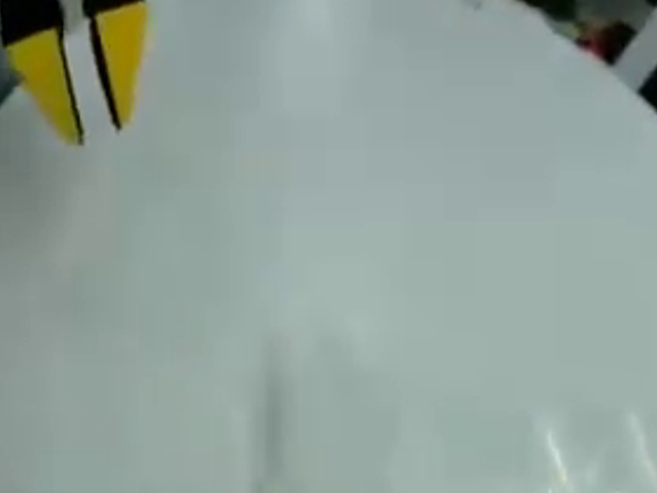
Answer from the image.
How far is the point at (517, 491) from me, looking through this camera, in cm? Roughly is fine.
21 centimetres
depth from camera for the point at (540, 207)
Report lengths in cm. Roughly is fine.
44 centimetres
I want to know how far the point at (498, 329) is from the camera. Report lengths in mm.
290 millimetres
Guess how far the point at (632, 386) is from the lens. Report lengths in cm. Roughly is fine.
30 centimetres
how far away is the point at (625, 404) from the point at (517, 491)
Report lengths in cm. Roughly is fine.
13 centimetres
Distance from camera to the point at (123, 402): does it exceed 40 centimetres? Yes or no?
no
